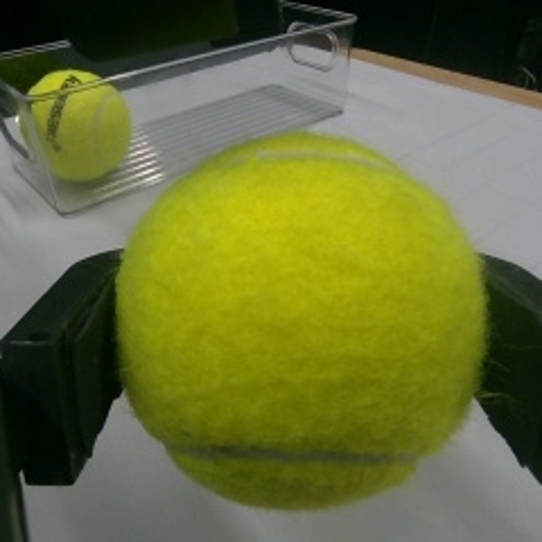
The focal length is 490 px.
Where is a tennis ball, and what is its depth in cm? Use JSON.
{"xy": [299, 283], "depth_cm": 5.1}
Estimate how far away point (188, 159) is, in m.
0.328
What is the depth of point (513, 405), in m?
0.074
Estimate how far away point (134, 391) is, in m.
0.066
